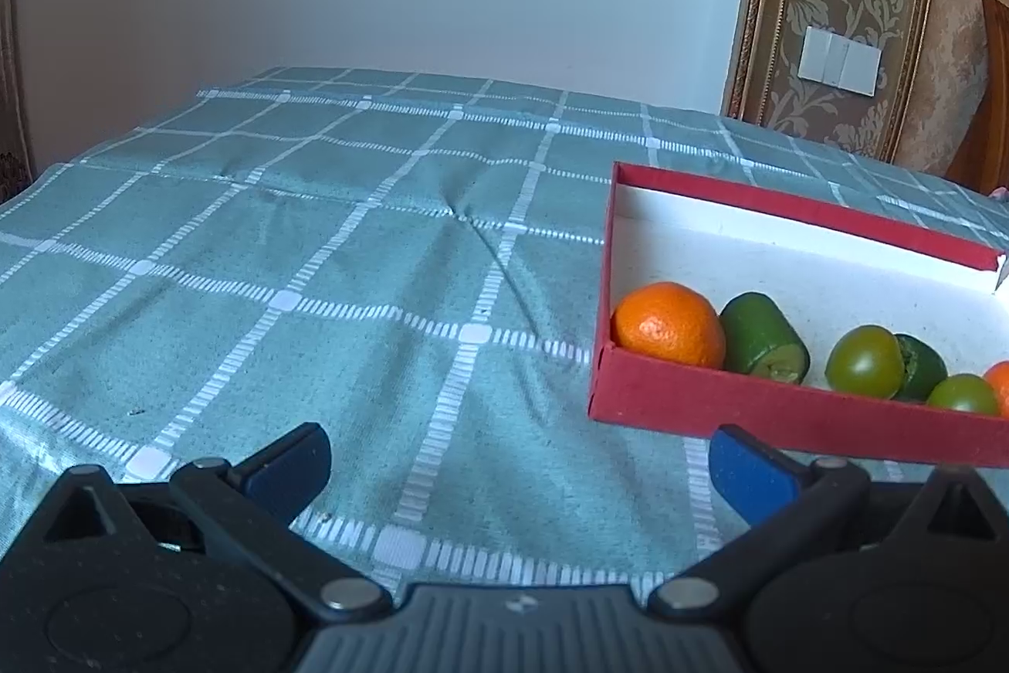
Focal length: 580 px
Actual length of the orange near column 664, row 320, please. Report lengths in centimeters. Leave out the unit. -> 3.9
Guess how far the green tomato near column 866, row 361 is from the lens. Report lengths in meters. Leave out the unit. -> 0.202
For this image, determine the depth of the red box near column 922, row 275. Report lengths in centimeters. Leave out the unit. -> 32.7
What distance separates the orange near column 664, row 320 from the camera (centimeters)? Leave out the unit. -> 18.8
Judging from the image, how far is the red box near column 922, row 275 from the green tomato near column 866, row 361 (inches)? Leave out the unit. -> 7.5
